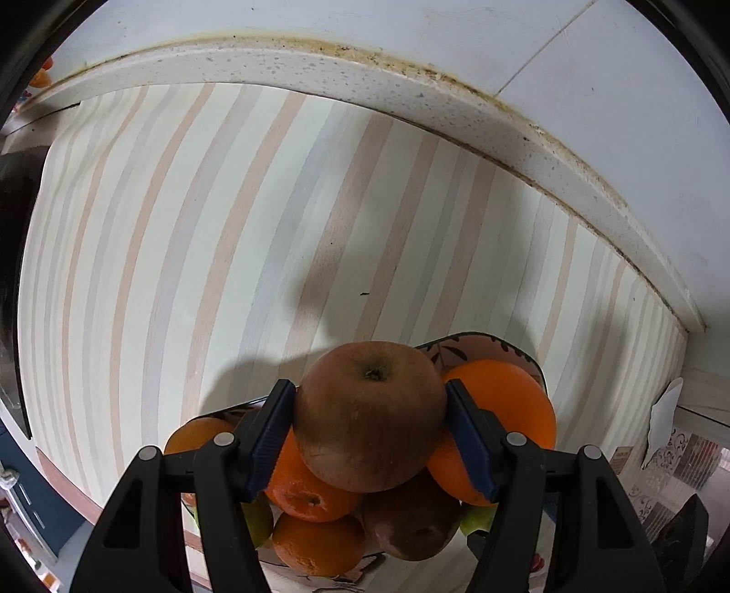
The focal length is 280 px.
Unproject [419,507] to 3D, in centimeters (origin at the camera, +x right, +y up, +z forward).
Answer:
(3.0, -11.2, 12.8)

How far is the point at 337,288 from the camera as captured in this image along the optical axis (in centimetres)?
16.8

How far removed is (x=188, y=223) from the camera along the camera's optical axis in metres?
0.152

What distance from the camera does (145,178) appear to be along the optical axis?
0.143 m

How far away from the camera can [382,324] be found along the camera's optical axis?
17.3cm

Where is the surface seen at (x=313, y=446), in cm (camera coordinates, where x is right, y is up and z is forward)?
(-1.9, -4.9, 9.1)

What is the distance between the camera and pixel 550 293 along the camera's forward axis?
7.34 inches

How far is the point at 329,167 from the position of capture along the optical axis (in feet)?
0.527

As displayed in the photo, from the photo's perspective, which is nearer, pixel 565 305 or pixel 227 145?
pixel 227 145

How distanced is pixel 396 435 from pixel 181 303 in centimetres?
15.7

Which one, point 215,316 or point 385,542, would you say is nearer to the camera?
point 385,542

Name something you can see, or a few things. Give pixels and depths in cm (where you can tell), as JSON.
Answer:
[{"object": "speckled white ledge", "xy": [320, 69]}, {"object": "brown apple", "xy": [370, 420], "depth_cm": 8.6}, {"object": "patterned bowl", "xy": [479, 340], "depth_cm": 15.0}, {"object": "striped counter", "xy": [228, 228], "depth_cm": 15.6}]

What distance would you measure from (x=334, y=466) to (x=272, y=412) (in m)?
0.030

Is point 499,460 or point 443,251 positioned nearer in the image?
point 499,460

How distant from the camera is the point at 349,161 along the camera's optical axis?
0.162m

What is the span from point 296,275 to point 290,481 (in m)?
0.117

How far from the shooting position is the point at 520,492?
0.050 meters
